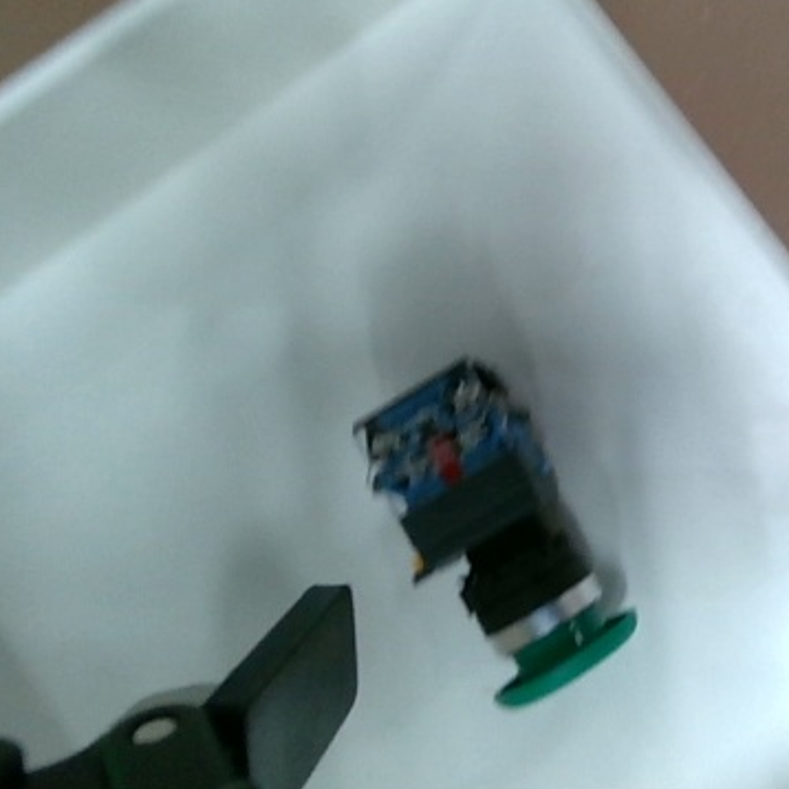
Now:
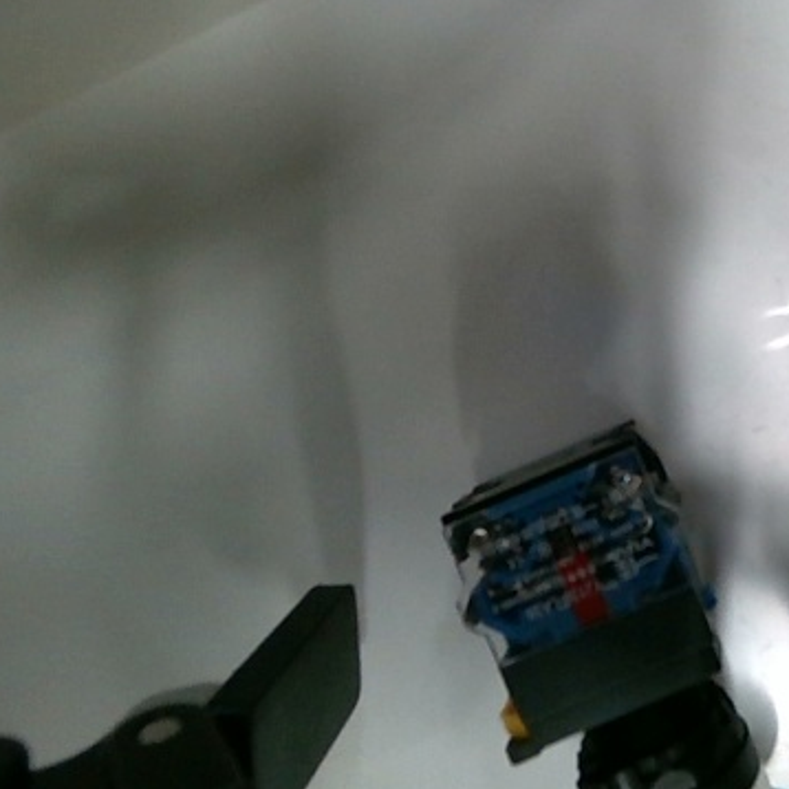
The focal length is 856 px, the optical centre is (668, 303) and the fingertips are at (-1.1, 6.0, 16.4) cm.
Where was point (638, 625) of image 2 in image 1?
[482, 479]
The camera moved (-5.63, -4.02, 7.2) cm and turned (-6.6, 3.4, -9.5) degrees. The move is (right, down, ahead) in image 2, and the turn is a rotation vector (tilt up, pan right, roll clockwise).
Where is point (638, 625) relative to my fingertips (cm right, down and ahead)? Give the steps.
In image 1: (482, 479)
Lens distortion: small
Corrected for the turn = (482, 479) rotated by (6.6, -3.4, 9.5) degrees = (413, 343)
Shift in y = 343 − 625 = -282 px
Pixels from centre = 343 − 303 = 40 px
Depth = (focal length × move down − pixels from centre × move ahead) / shift = (856 × (-4.02) − 40 × 7.2) / (-282) = (-3441.12 − 288) / (-282) = -3729.12 / (-282) = 13.2 cm
Right of the camera = (x − centre x) × depth / focal length = (638 − 668) × 13.2 / 856 = -0.5 cm
Down from the camera = (y − centre y) × depth / focal length = (625 − 303) × 13.2 / 856 = 5.0 cm
From the fingertips = (right, down, depth) − fingertips = (-0.5, 5.0, 13.2) − (-1.1, 6.0, 16.4) = (0.6, -1.0, -3.2) cm
Would the fingertips close on that exact spot? maybe
